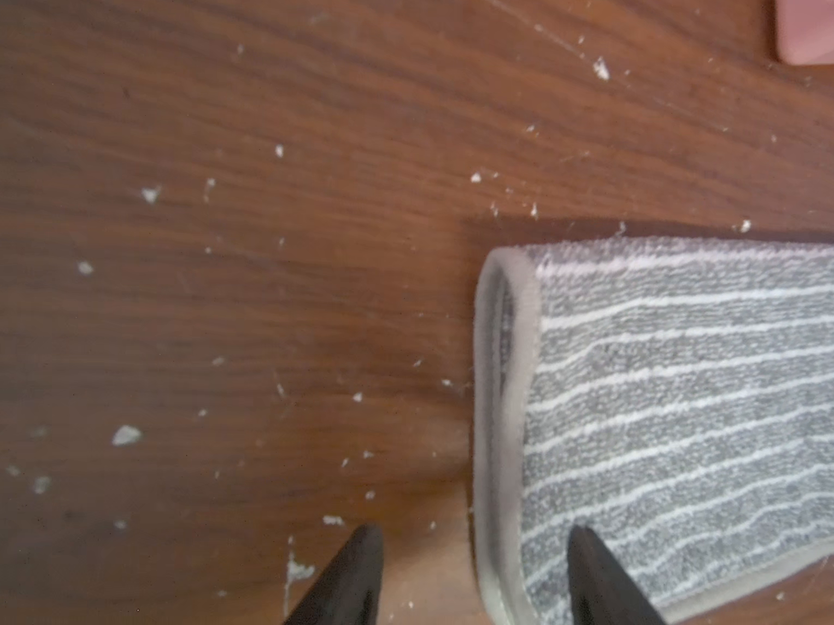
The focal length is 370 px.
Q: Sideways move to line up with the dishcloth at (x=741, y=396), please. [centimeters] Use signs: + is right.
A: 11.0
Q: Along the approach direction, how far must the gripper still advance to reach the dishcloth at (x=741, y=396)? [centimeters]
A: 5.5
